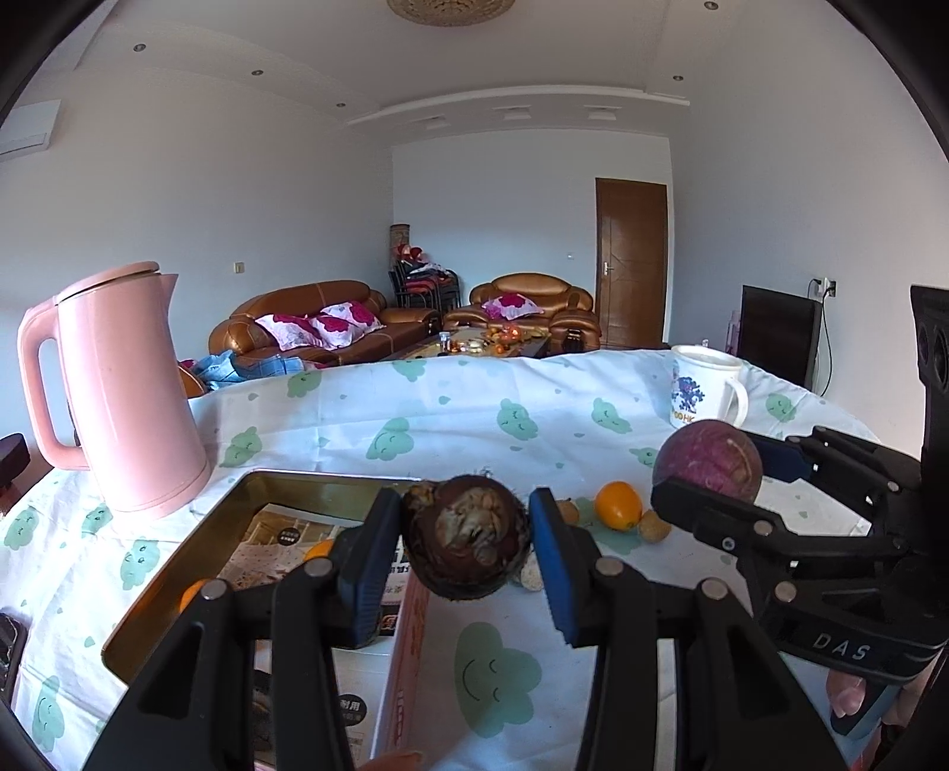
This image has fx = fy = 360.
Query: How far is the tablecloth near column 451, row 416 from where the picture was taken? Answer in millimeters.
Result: Around 413 millimeters.
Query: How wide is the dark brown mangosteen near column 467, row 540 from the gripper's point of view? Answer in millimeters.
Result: It measures about 39 millimeters.
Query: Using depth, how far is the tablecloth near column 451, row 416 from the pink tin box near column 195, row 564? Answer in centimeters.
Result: Roughly 30.5 centimeters in a straight line.
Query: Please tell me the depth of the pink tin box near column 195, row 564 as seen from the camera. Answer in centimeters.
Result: 16.8 centimeters or so.
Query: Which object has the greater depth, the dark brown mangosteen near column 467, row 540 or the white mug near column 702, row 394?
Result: Looks like the white mug.
